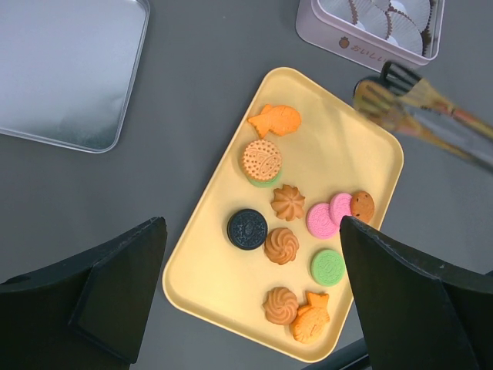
An arrow drawn on the photo from the round tan cookie near 260,159 to the brown cookie near 362,202 points which way horizontally, left or right?
=> Right
Suppose the round tan cookie near 260,159 got nudged directly away from the brown cookie near 362,202. Would it move to the right or left in the image?
=> Left
